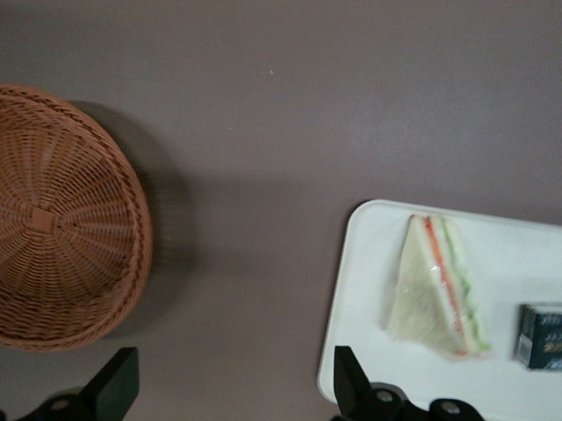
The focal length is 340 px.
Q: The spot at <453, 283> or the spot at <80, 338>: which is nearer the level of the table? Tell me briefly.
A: Of the spot at <453, 283> and the spot at <80, 338>, the spot at <453, 283> is lower.
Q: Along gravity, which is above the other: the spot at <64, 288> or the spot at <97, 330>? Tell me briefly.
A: The one that's higher is the spot at <97, 330>.
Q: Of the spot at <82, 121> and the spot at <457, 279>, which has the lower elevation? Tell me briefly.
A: Of the spot at <82, 121> and the spot at <457, 279>, the spot at <457, 279> is lower.
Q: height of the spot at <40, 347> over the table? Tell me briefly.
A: Relative to the table, the height of the spot at <40, 347> is 6.1 centimeters.
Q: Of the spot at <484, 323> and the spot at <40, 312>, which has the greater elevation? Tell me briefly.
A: The one that's higher is the spot at <40, 312>.
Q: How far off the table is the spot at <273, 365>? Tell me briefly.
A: Measured up from the table, the spot at <273, 365> is at 0.0 centimeters.
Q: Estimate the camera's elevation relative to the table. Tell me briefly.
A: The lens's height over the table is 39.3 centimeters.
